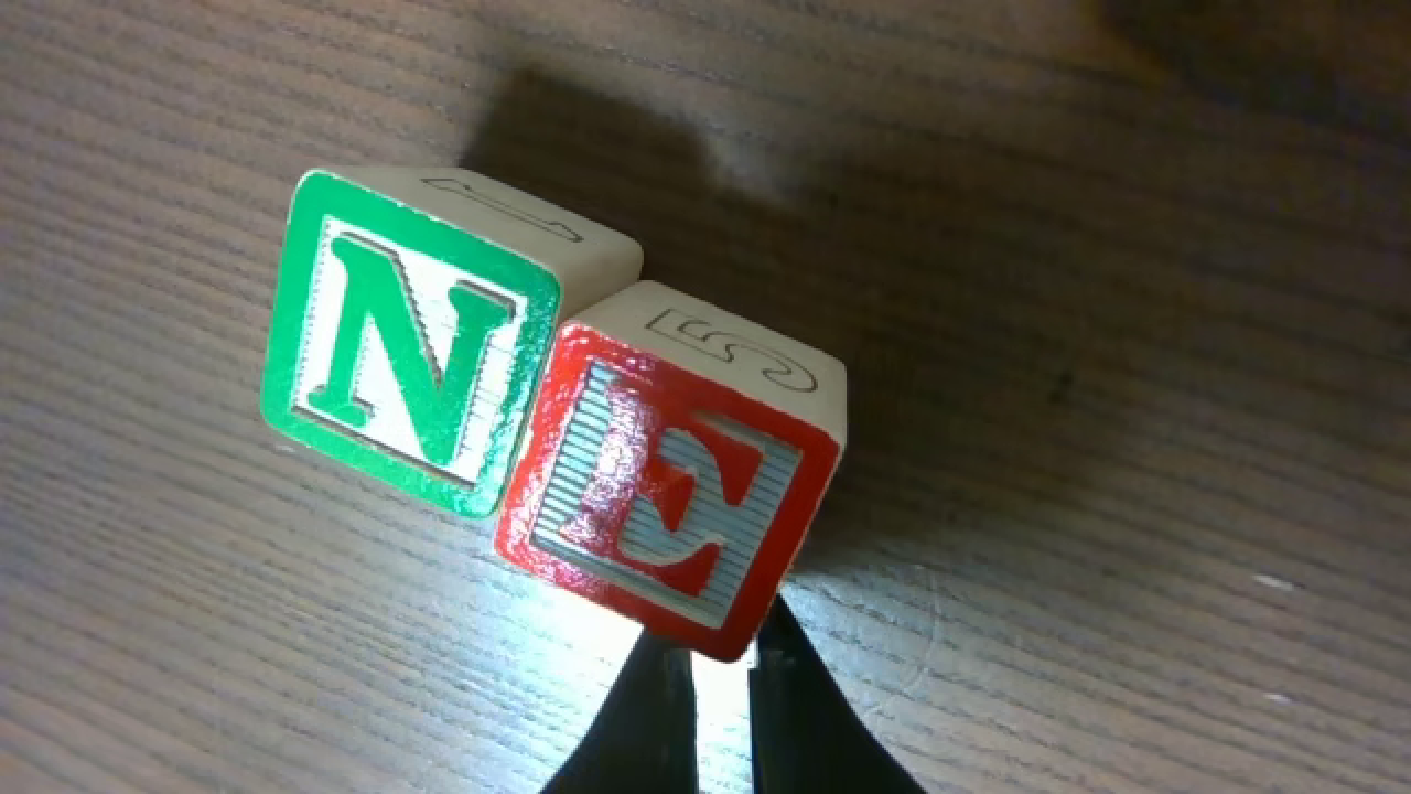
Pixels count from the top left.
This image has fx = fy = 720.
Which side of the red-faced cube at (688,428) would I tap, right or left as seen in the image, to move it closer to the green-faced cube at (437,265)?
Right
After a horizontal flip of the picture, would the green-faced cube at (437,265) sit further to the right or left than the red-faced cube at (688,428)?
Right
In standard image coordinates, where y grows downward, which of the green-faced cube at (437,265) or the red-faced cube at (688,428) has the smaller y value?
The green-faced cube
